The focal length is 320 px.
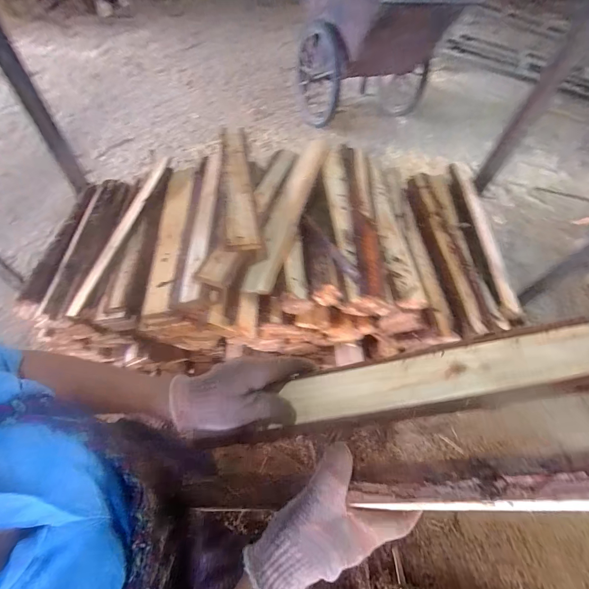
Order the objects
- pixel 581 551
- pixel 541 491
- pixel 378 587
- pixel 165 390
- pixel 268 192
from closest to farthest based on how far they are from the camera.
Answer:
pixel 541 491, pixel 165 390, pixel 268 192, pixel 378 587, pixel 581 551

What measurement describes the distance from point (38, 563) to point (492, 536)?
1.58 metres

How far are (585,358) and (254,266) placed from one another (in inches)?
19.53

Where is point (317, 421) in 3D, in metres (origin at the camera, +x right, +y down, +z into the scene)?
(0.026, 0.145, 0.362)

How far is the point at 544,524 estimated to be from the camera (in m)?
1.26

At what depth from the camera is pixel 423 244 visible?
82.7 cm

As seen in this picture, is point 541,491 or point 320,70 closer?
point 541,491

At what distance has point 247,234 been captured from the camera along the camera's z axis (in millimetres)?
635

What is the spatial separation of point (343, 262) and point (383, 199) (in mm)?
271

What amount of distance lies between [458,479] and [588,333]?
178 mm

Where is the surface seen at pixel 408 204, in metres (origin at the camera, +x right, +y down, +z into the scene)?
(0.322, -0.254, 0.907)

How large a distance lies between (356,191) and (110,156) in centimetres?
239.4

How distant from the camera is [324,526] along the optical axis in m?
0.27

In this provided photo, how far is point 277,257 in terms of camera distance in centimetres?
65.8

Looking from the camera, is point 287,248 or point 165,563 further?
point 287,248

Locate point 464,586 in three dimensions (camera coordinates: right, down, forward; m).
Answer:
(0.607, 1.042, 1.130)

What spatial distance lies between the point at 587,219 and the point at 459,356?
2571 mm

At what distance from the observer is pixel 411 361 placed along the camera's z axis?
1.128 feet

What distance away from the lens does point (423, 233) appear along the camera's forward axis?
2.761 ft

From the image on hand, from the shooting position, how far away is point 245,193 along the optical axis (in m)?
0.72

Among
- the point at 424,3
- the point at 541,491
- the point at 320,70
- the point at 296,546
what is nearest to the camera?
the point at 541,491

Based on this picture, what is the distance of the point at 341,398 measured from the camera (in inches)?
14.05

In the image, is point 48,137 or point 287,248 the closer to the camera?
point 287,248
